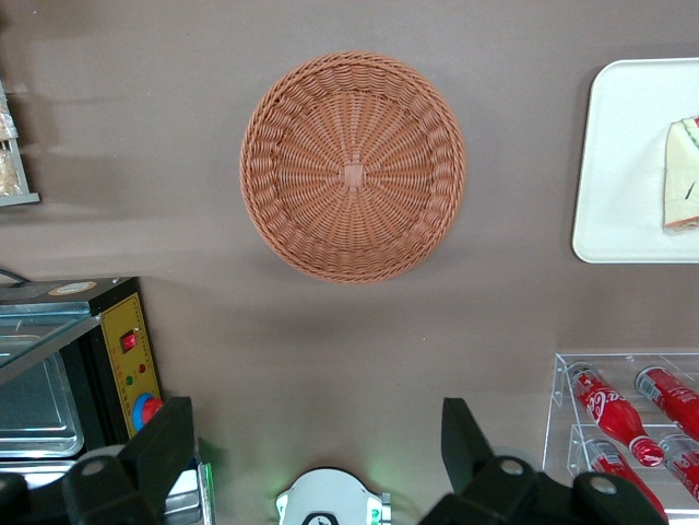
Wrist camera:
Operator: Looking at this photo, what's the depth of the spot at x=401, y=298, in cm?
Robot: 64.8 centimetres, roughly.
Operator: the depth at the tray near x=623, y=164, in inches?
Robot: The depth is 22.5 inches.
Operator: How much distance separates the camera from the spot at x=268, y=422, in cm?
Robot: Approximately 72.6 centimetres.
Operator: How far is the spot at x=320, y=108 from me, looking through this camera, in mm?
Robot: The depth is 568 millimetres.
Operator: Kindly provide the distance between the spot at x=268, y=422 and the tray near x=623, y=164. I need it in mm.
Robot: 672 millimetres or so.
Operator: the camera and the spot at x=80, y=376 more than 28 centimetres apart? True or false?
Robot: true
